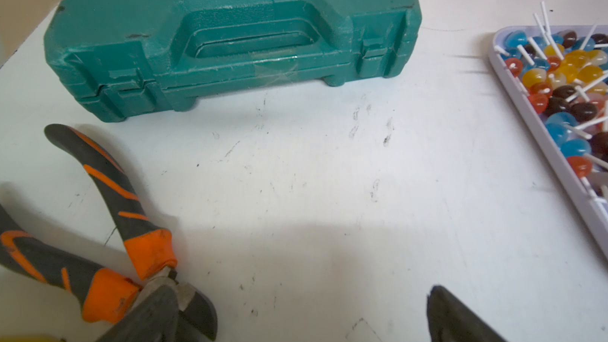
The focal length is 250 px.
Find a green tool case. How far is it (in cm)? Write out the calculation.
Pixel: (187, 16)
Edge pixels: (48, 27), (418, 27)
Size in the image = 418 - 48 = 370 px
Physical size ≈ 23.1 cm
Distance = focal length × physical size / size in the image = 250 × 23.1 / 370 = 15.6 cm
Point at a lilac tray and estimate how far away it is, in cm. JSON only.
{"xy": [597, 219], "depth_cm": 14.3}
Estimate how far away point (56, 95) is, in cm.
19.7
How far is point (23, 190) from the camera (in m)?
0.158
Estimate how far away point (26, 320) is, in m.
0.123
